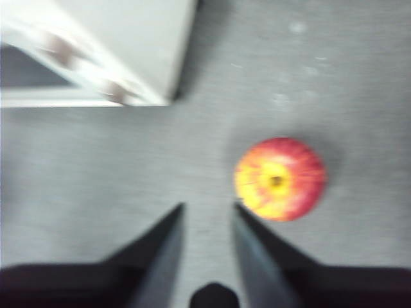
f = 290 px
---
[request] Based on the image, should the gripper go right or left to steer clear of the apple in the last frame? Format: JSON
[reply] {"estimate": "left"}
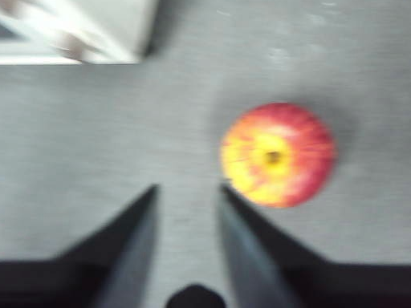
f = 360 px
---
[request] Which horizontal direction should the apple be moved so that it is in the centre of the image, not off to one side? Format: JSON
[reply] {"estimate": "left"}
